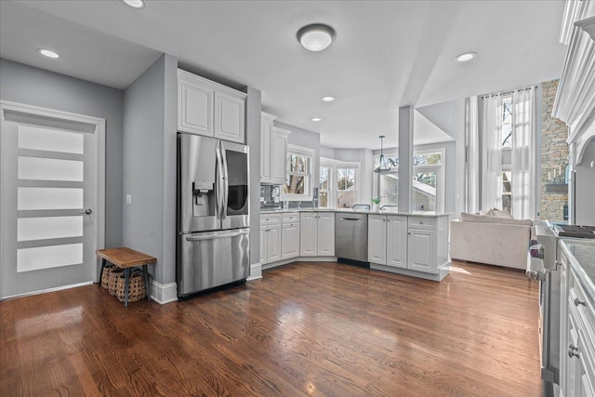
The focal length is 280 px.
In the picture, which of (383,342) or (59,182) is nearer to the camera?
(383,342)

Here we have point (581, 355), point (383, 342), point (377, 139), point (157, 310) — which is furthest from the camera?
point (377, 139)

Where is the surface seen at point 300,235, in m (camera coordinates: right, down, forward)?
(0.06, 0.64, 4.85)

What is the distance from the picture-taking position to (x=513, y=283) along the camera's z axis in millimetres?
3717

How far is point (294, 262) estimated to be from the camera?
4.84m

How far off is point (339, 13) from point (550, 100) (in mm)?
7736

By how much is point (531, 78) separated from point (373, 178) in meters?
5.52

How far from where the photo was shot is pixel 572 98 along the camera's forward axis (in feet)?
6.18

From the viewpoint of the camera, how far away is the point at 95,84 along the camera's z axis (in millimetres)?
3576

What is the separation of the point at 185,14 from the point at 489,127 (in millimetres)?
8435

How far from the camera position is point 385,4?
2.11m

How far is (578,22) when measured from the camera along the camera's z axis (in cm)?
104

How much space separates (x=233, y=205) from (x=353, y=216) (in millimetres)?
2098

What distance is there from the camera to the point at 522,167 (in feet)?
24.0

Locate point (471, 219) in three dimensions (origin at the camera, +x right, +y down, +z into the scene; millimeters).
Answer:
(3005, 369, 4855)

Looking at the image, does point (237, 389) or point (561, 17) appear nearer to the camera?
point (237, 389)

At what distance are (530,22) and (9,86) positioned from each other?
5011 millimetres

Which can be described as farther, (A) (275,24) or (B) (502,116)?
(B) (502,116)

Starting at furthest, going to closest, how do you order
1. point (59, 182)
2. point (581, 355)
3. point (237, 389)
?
1. point (59, 182)
2. point (237, 389)
3. point (581, 355)

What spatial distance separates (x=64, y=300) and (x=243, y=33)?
3267 millimetres

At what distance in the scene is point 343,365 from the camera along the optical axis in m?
1.84

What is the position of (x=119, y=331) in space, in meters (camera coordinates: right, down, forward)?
(-1.46, 1.09, 2.30)

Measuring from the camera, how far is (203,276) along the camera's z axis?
3117 millimetres
